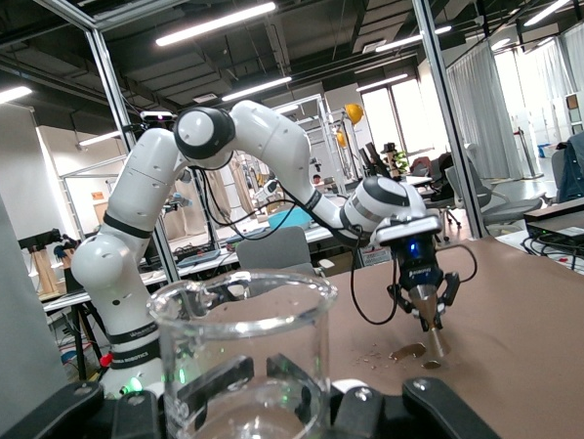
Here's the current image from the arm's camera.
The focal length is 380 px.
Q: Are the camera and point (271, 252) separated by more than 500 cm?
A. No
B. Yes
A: A
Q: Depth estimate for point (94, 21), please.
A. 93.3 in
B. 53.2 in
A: B
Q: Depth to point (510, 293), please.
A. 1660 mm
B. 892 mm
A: B
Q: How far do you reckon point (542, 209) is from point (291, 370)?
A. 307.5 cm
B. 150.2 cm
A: B
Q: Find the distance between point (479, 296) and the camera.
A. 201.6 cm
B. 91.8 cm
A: B
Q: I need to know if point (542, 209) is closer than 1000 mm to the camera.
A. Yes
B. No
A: B
